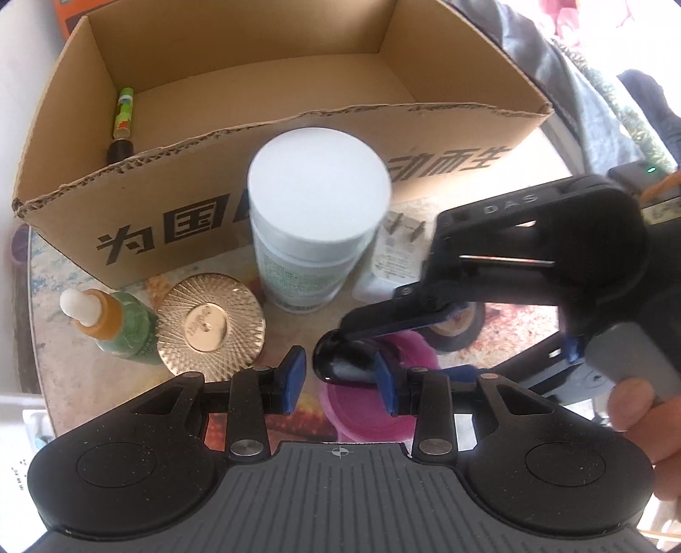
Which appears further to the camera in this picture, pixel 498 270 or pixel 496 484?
pixel 498 270

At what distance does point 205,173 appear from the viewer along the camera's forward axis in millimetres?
115

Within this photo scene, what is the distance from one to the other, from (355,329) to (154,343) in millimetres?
100

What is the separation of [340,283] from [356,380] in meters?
0.050

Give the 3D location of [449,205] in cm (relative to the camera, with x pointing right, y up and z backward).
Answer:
(8.8, 6.2, -24.7)

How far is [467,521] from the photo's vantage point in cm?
4.0

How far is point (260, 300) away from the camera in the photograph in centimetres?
19.3

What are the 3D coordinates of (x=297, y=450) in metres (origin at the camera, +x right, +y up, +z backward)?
(-0.009, -0.036, -0.061)

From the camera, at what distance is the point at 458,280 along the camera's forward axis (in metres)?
0.112

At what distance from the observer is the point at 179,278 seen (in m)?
0.187

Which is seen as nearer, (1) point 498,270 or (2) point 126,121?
(1) point 498,270

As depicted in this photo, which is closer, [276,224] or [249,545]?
[249,545]

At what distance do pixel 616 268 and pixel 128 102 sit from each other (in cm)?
35.3

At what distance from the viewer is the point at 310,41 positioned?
0.259 metres

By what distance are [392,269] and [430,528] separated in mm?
135

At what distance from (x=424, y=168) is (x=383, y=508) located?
0.186 meters

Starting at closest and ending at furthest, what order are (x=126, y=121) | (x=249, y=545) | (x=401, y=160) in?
1. (x=249, y=545)
2. (x=401, y=160)
3. (x=126, y=121)

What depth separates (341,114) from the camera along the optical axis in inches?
4.44

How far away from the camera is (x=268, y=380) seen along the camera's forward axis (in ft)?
0.323

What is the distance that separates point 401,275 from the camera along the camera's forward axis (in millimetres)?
166

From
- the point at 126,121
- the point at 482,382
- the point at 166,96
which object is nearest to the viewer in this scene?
the point at 482,382

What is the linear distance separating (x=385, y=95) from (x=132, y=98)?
246 millimetres

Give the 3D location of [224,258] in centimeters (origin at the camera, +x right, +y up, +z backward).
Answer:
(-7.5, 1.5, -19.6)
